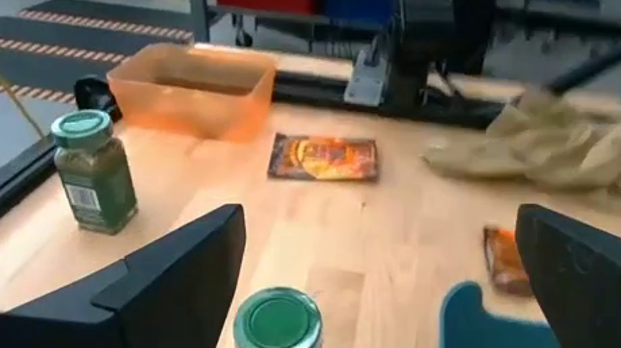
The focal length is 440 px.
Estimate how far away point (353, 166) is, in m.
0.505
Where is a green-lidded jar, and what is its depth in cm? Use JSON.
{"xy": [89, 158], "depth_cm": 35.9}
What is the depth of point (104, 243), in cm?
39.3
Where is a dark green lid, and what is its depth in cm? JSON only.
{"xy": [81, 130], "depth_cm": 35.4}
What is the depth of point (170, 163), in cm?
49.9
